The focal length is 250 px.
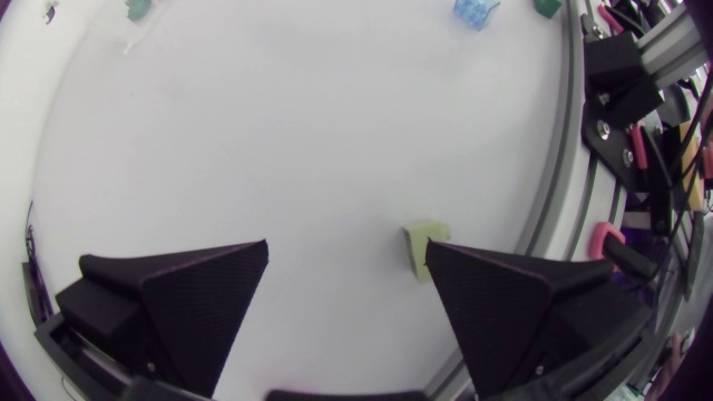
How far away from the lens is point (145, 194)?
185mm

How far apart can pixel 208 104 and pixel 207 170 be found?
0.192ft

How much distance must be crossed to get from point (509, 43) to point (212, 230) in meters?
0.296

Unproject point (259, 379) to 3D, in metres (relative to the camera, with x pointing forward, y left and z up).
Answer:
(0.156, 0.073, -0.167)

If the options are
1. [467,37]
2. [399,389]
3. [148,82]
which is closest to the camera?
[399,389]

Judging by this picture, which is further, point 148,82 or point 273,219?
point 148,82

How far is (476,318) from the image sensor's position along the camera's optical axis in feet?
0.211

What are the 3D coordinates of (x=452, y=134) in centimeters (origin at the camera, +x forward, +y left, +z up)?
(16.3, -7.4, 3.3)

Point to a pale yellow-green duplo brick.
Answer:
(420,247)

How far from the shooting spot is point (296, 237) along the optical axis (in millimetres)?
166

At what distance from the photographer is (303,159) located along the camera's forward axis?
0.171 meters

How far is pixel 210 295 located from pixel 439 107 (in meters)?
0.172

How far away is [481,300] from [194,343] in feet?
0.279

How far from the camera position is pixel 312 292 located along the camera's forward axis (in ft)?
0.526

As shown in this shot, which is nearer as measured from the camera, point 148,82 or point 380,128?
point 380,128

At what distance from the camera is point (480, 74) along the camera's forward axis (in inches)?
6.51

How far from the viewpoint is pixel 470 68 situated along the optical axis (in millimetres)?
167

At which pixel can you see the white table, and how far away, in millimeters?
[289, 133], 174 millimeters

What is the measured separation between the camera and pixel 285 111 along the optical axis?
17.6 cm
